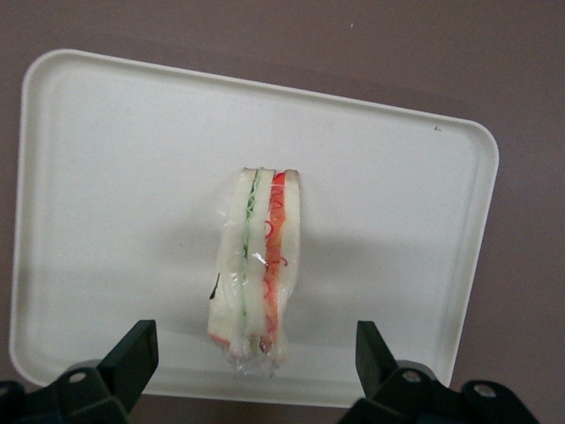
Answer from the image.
Could you tell me the width of the tray? Reply in plain English.
Answer:
Something like 271 mm.
Report the longest visible dimension of the tray. Reply in plain English.
Answer:
I'd put the tray at 385 mm.
Roughly how far is the tray at (106, 177) from the sandwich at (258, 265) in the actual scene? Reply in plain English.
Answer:
I'd say 149 mm.
which one is more distant the tray or the sandwich
Reply in plain English.
Answer:
The tray is the more distant one.
